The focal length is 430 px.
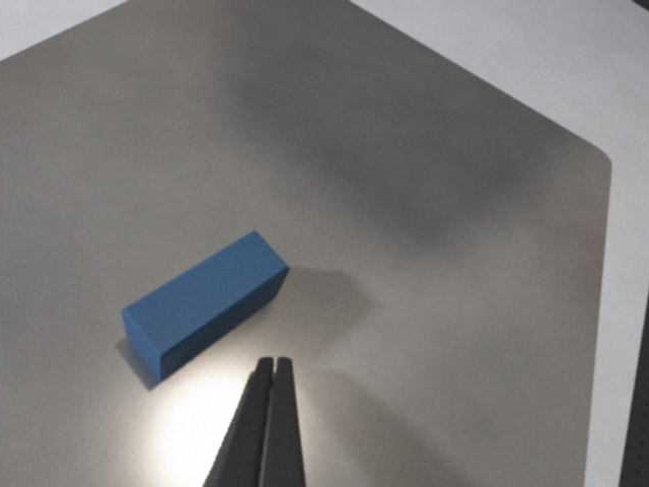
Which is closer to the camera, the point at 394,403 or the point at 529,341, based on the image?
the point at 394,403

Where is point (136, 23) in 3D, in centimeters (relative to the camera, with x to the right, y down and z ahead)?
(-9.8, -11.4, 22.0)

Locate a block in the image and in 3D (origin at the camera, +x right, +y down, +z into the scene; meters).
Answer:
[203,303], at (-0.036, 0.018, 0.127)

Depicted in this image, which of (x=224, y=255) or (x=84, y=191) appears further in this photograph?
(x=84, y=191)

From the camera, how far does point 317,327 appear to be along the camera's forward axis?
6.35 inches

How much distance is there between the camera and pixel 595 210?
0.836ft

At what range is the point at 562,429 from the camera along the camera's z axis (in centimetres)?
17.1

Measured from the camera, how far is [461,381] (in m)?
0.168

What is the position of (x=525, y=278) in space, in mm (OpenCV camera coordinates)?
(96, 17, 208)

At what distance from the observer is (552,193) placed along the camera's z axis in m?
0.251

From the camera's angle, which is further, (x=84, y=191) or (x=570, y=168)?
(x=570, y=168)

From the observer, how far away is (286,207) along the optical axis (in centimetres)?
18.7

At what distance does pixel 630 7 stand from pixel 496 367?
0.495m

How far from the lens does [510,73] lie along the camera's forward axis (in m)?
0.313

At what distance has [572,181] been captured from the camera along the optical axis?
264mm

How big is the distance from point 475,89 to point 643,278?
14.8cm

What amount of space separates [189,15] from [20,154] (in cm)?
12.7

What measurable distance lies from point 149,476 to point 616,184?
29.9 cm
